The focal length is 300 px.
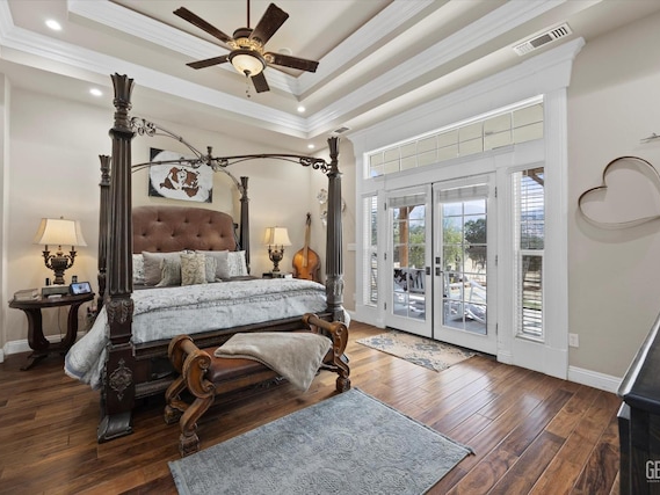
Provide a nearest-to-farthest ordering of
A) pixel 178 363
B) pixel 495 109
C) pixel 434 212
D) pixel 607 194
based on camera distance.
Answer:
pixel 178 363, pixel 607 194, pixel 495 109, pixel 434 212

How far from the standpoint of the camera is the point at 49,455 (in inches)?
68.4

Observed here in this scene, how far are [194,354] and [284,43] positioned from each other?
345 cm

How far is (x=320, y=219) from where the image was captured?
18.6 feet

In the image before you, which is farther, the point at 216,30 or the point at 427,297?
the point at 427,297

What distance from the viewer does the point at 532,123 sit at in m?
3.17

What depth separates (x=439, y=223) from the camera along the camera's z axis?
397 cm

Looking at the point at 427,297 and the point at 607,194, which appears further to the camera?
the point at 427,297

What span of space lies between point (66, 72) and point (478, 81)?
14.6 ft

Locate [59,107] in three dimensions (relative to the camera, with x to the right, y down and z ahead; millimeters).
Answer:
(-3289, -1705, 3549)

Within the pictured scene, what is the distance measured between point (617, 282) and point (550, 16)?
2274mm

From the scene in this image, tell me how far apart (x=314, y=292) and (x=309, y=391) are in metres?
0.89

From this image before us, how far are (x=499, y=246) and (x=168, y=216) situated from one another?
13.7ft

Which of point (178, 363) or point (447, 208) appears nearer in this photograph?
point (178, 363)

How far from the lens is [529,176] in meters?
3.18

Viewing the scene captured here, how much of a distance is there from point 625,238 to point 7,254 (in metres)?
6.11

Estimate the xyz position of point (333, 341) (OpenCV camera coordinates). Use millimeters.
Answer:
(24, 816, 2622)

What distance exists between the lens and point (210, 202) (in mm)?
4679

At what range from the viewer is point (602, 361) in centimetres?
271

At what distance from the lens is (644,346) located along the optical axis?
0.80m

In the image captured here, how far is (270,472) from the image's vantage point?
5.43 feet

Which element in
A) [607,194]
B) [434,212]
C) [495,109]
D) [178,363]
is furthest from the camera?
[434,212]

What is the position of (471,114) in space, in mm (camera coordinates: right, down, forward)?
(1646, -1560, 3587)
